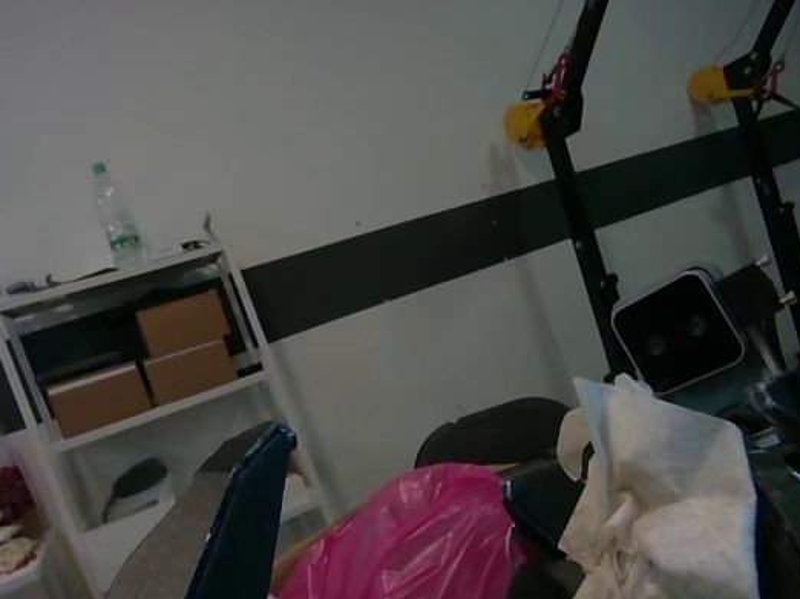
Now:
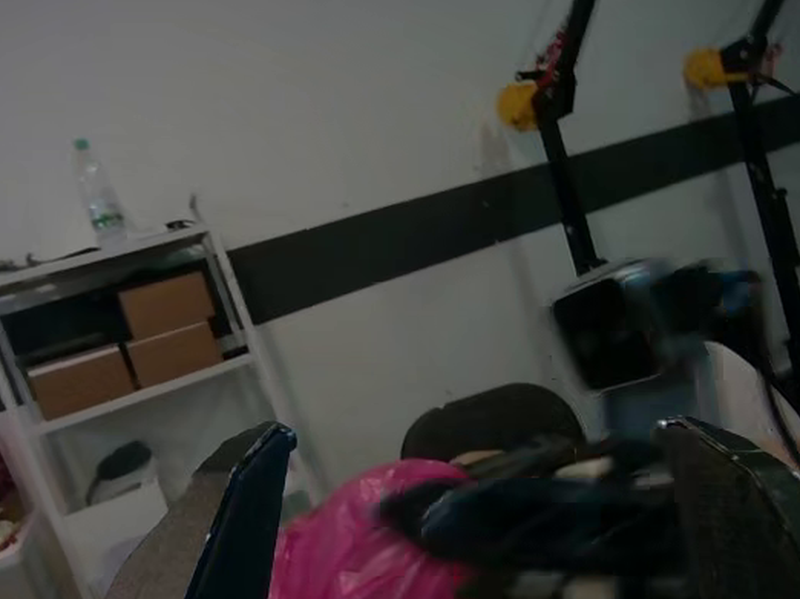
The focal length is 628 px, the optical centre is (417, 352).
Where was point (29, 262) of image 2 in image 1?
[49, 283]
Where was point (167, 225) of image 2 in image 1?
[183, 246]
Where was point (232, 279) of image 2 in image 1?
[246, 297]
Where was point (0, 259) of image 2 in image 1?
[21, 281]
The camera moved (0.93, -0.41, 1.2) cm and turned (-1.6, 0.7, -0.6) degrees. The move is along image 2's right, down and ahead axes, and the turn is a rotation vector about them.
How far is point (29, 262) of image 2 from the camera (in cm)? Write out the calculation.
Match in image 1: (49, 283)
Lens distortion: small
Without the rotation = (49, 283) rotated by (1.6, -0.7, 0.6) degrees = (38, 261)
Shift in x = 38 - 29 = 9 px, too small to triangulate
Estimated depth ≈ 122.8 cm
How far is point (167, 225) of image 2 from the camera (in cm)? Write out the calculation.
Match in image 1: (183, 246)
Lens distortion: small
Without the rotation = (183, 246) rotated by (1.6, -0.7, 0.6) degrees = (174, 225)
Shift in x = 174 - 167 = 7 px, too small to triangulate
Estimated depth ≈ 134.7 cm
